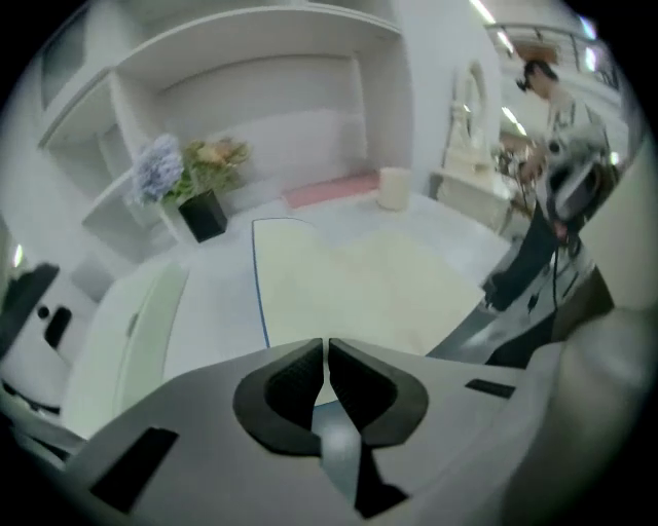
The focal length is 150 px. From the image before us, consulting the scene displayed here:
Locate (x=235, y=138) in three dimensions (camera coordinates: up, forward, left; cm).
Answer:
(41.3, 38.4, 30.0)

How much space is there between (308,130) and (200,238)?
51.5 cm

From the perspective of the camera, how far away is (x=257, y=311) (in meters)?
0.198

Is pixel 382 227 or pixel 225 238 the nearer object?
pixel 382 227

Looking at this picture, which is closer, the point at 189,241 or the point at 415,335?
the point at 415,335

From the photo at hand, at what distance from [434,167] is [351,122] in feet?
2.186

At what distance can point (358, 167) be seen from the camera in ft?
2.015

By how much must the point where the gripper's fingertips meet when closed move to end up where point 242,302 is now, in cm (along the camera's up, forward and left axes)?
(-0.5, 10.1, 13.4)

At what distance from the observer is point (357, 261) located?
0.775 feet

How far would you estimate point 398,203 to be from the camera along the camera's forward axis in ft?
1.186

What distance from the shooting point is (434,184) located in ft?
2.852

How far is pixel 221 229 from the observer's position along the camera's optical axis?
1.272ft

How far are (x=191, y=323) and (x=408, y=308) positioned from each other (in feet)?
1.019

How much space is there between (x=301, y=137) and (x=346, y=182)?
0.781 ft

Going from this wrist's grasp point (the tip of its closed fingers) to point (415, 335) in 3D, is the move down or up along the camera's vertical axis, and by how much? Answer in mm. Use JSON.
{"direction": "down", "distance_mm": 25}

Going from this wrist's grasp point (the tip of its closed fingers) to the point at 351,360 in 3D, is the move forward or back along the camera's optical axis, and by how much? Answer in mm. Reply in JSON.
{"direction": "back", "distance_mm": 29}

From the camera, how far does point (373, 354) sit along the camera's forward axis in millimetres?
81

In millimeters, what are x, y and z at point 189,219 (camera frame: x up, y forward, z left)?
(119, 328, 368)

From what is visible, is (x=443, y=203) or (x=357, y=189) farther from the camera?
(x=443, y=203)

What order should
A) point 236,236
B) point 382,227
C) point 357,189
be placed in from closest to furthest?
point 382,227
point 236,236
point 357,189

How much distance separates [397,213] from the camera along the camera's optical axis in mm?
362

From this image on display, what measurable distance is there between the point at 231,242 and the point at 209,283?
13.1 cm

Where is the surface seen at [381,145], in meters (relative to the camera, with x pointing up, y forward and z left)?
(0.456, 0.496, -0.211)

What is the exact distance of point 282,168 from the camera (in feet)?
1.662

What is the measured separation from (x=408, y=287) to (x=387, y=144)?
0.560 m

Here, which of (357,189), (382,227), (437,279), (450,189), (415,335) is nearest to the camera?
(415,335)

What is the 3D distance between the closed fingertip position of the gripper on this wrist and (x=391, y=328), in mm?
80
